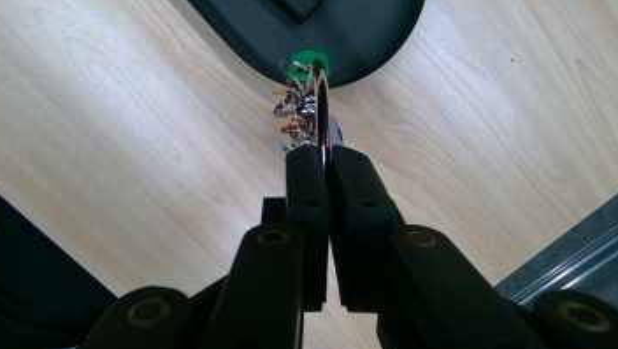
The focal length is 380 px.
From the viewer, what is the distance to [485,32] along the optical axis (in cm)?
29.9

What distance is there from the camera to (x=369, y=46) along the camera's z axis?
0.294 meters

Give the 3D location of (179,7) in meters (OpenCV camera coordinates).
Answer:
(-0.098, -0.126, 0.281)

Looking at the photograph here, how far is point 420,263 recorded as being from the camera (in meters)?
0.067

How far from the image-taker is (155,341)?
5.1 centimetres

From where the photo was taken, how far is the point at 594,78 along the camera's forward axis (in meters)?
0.315

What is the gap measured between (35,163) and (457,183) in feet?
1.164

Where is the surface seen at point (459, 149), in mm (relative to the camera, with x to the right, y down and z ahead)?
(125, -21, 324)

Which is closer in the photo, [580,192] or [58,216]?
[58,216]

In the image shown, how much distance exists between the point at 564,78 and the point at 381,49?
152mm

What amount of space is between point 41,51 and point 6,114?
6.1cm

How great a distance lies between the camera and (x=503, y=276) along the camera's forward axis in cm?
35.9

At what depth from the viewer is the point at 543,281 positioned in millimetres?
1176

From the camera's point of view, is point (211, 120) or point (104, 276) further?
point (104, 276)

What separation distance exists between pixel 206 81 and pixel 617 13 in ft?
1.064

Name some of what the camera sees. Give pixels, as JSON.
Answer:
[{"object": "ring", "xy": [322, 107]}, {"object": "keys", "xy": [299, 104]}]

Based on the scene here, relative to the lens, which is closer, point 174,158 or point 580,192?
point 174,158

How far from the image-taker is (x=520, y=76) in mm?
311
